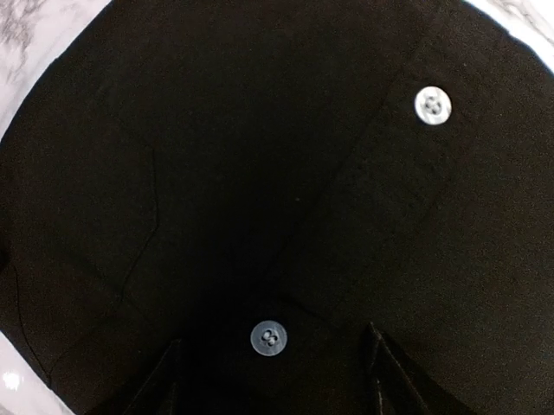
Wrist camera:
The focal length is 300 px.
The approach-axis offset between the TCP and the black cloth at pixel 222,168 is thirty-seven millimetres.
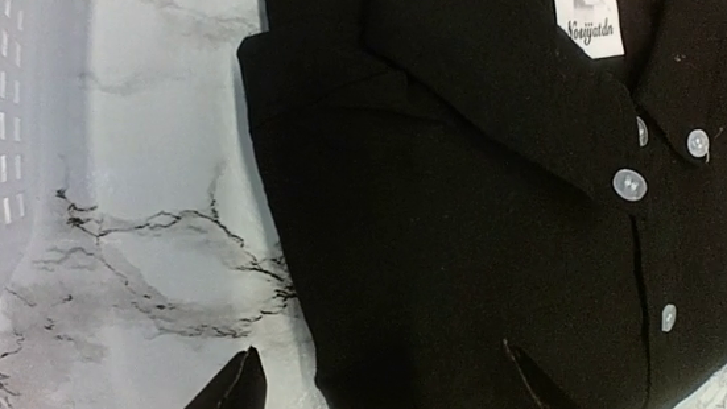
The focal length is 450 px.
The approach-axis offset between the TCP and the black cloth at pixel 441,143 is forty-nine millimetres.
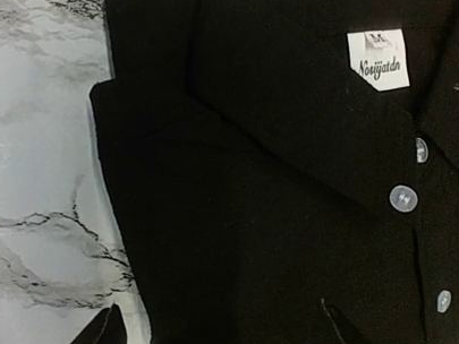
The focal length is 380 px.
The approach-axis offset between the TCP and the black cloth at pixel 255,160 is fifty-six millimetres.
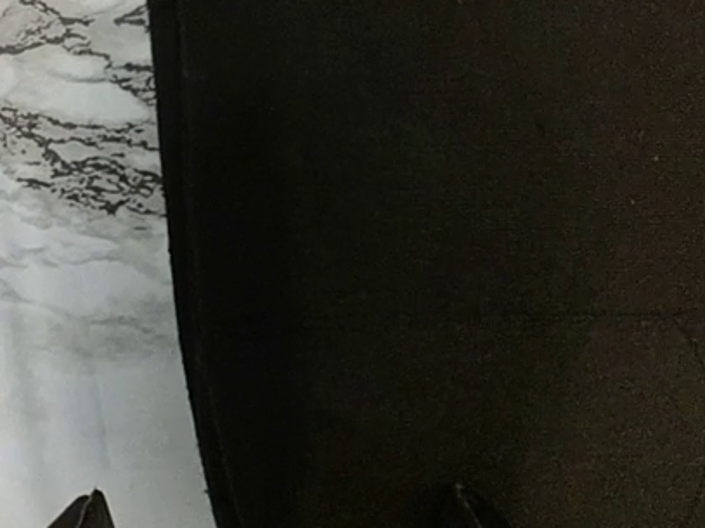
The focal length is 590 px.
The approach-axis offset between the TCP and the black cloth at pixel 485,82 is forty millimetres.
